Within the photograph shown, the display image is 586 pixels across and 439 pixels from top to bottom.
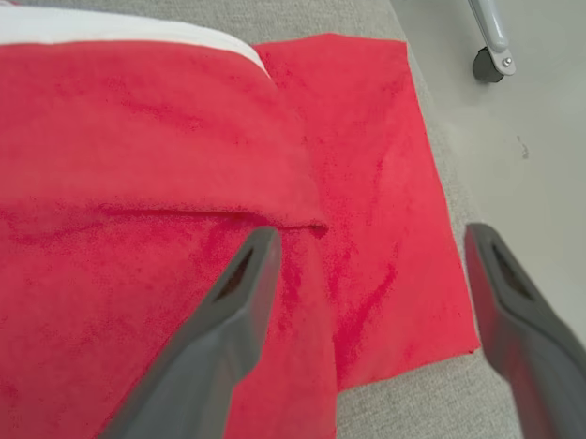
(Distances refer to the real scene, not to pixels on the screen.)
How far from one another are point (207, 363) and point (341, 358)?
137mm

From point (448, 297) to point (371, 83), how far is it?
12.0 cm

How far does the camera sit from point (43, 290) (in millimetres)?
158

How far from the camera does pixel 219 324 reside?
0.269 feet

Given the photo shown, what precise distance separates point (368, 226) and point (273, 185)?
51 millimetres

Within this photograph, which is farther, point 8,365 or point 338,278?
point 338,278

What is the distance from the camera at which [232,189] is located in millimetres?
186

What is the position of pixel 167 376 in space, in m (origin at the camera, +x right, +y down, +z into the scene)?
(-0.019, 0.024, 0.073)

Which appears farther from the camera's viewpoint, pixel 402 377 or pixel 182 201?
pixel 402 377

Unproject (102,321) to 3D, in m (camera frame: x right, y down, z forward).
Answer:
(-0.063, 0.034, 0.164)

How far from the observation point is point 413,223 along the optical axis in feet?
0.751

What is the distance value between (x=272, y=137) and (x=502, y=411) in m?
0.192

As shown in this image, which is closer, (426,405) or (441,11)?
(426,405)

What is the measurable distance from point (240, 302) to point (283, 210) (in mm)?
110

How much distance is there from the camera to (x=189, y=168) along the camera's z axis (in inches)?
7.20

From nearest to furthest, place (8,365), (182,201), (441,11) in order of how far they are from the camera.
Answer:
(8,365) < (182,201) < (441,11)

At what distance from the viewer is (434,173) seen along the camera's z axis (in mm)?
247

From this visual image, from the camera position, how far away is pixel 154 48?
189 mm

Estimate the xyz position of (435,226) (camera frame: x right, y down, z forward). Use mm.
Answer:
(75, 4, 237)

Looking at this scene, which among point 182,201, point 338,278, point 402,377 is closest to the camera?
point 182,201

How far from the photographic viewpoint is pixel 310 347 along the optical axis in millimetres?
189

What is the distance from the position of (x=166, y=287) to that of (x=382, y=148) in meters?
0.127

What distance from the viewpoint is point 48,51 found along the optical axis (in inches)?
6.76
